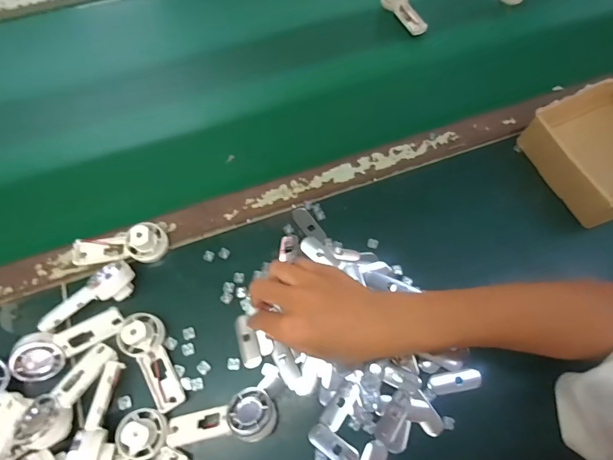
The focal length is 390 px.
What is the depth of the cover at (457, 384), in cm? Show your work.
Opposite edges: (426, 387), (481, 377)
Physical span ≈ 5.4 cm
Span in pixels = √((481 − 426)² + (387 − 377)²) = 56 px
Depth = focal length × physical span / span in pixels = 390 × 5.4 / 56 = 37.6 cm
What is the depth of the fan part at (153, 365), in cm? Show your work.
Opposite edges: (128, 316), (182, 402)
Physical span ≈ 9.6 cm
Span in pixels = √((182 − 128)² + (402 − 316)²) = 102 px
Depth = focal length × physical span / span in pixels = 390 × 9.6 / 102 = 36.7 cm
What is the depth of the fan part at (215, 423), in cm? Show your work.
Opposite edges: (168, 446), (275, 403)
Physical span ≈ 10.0 cm
Span in pixels = √((275 − 168)² + (446 − 403)²) = 115 px
Depth = focal length × physical span / span in pixels = 390 × 10.0 / 115 = 33.9 cm
